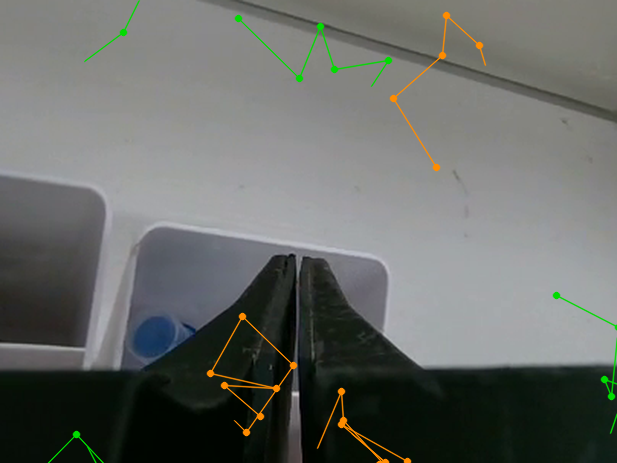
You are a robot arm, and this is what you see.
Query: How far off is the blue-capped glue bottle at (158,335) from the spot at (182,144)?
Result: Somewhere around 20.8 centimetres.
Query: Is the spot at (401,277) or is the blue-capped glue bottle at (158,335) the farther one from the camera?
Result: The spot at (401,277) is more distant.
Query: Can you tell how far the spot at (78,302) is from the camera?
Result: About 23.2 centimetres.
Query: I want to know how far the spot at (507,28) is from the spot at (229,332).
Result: Best guess: 50.9 centimetres.
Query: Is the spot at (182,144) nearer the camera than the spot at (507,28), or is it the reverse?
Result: Pretty sure it's the spot at (182,144).
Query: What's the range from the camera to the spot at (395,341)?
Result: It's 37.3 centimetres away.
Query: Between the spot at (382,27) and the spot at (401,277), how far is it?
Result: That's roughly 24.0 centimetres.
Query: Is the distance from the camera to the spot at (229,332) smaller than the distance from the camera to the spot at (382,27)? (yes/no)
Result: yes
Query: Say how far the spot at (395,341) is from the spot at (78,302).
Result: Roughly 20.4 centimetres in a straight line.
